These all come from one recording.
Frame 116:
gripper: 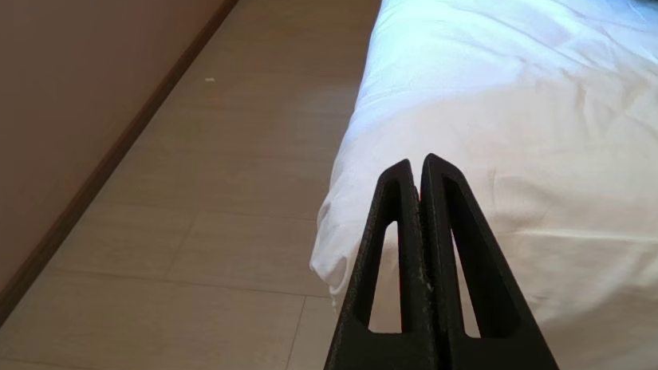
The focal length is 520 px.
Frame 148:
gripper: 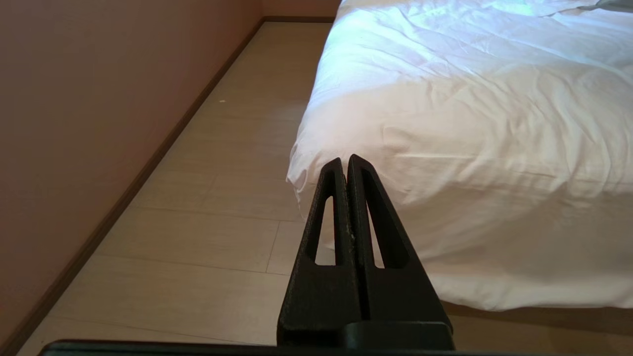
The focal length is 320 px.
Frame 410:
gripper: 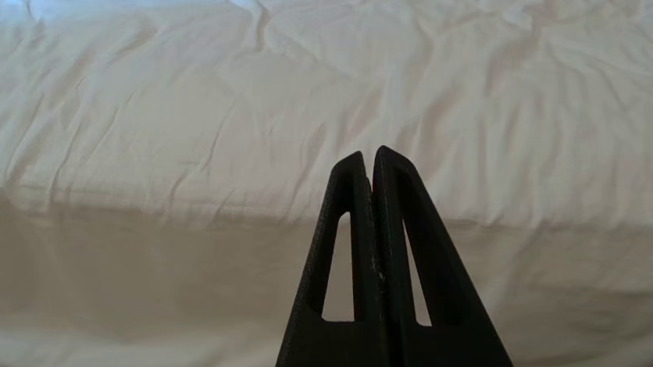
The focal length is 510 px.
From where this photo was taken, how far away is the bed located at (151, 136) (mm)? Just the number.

442

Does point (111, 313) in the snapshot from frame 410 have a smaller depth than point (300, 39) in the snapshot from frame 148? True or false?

true

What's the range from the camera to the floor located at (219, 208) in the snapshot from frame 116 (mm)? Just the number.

1206

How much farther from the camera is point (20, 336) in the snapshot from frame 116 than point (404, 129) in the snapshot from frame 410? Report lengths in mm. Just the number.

570

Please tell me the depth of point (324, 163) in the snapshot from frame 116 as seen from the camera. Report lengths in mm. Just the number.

1292

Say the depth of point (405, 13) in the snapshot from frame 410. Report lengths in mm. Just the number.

583

